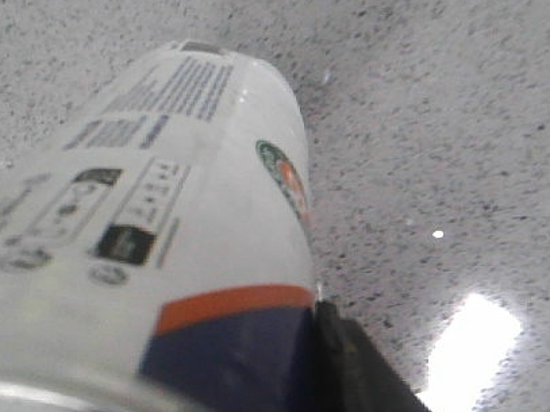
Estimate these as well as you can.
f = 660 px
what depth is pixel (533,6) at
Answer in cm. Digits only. 30.1
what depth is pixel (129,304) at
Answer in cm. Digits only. 7.9
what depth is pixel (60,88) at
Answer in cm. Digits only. 32.1
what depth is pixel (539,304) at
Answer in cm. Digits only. 28.2
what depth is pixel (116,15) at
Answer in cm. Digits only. 32.3
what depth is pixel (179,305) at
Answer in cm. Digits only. 8.3
